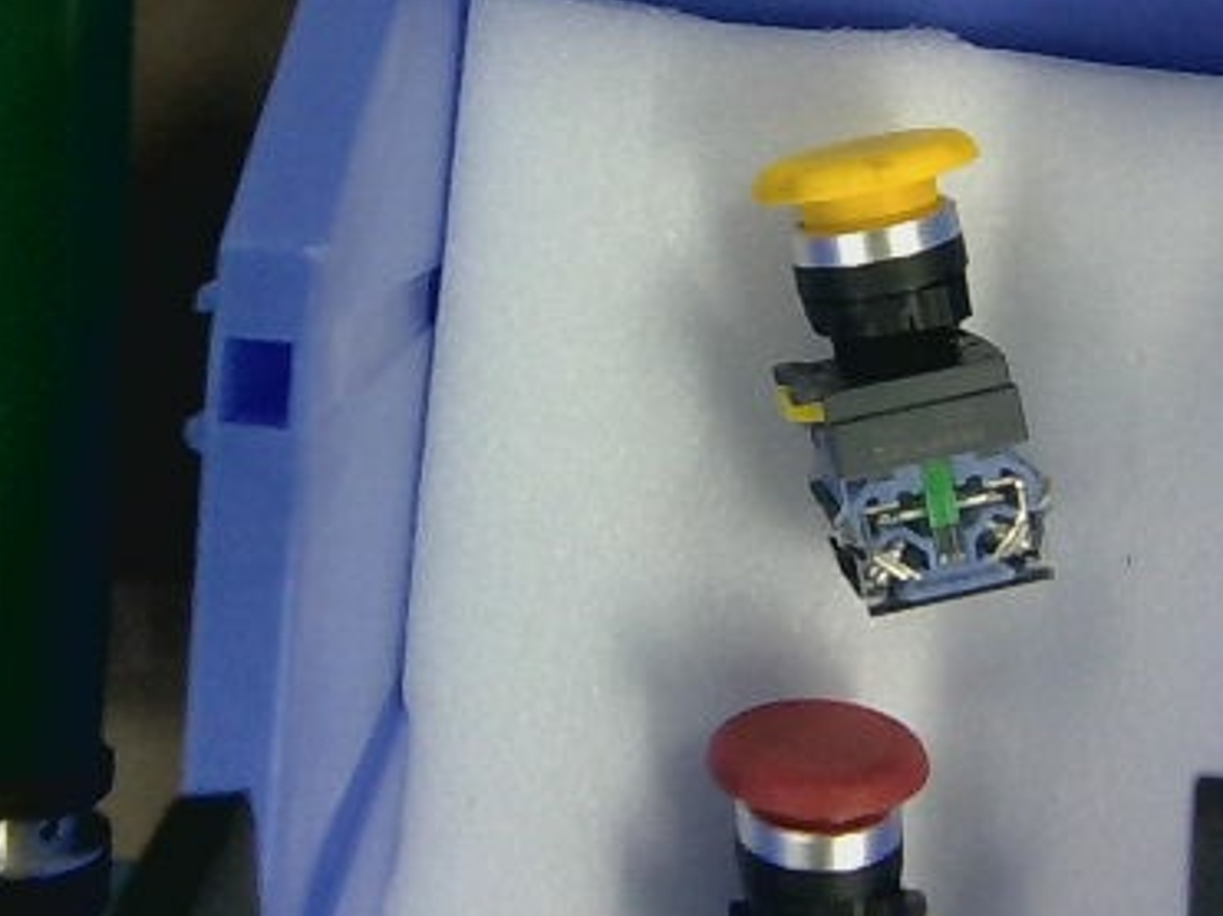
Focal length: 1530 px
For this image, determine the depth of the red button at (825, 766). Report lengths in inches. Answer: 10.3 in
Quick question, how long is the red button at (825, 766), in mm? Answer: 37 mm
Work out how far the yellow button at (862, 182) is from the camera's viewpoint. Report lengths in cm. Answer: 25.4 cm
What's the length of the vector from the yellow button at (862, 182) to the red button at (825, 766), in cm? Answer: 10.0 cm
